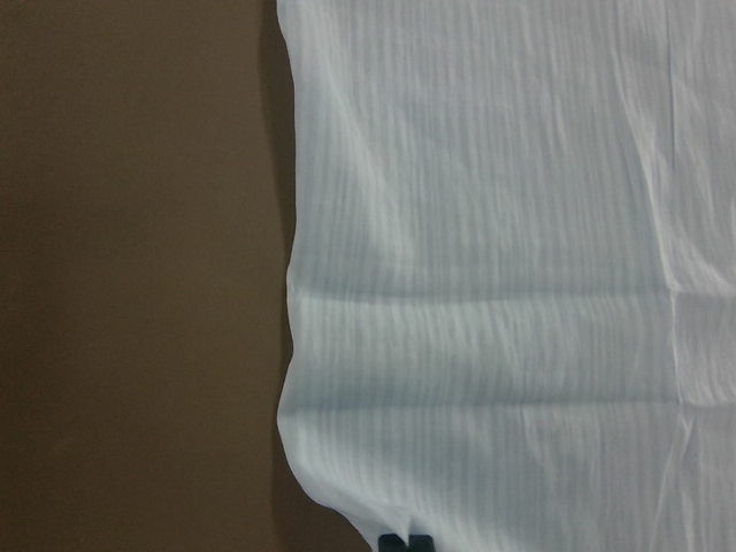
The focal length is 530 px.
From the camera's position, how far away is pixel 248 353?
0.634 ft

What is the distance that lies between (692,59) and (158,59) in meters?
0.230

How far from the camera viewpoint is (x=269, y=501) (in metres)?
0.184

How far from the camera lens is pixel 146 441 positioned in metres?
0.184

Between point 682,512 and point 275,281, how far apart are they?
17.6cm

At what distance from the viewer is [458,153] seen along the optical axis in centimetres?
21.7

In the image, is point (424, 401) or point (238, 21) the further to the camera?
point (238, 21)

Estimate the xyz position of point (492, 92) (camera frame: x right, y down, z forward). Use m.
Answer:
(0.052, -0.078, 0.224)

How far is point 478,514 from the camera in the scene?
0.190 meters

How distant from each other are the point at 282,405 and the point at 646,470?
139 millimetres

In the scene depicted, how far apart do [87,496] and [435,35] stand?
0.219m

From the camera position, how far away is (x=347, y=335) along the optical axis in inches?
7.75

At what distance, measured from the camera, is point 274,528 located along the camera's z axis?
0.600 feet

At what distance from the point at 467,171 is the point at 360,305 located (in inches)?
2.76

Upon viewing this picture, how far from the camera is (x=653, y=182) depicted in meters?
0.224

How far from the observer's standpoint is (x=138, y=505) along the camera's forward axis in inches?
7.08

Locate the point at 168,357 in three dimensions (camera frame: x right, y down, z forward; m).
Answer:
(-0.071, 0.028, 0.190)

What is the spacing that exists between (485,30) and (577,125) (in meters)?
0.057

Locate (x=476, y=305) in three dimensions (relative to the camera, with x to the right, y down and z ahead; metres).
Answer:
(0.041, 0.010, 0.205)
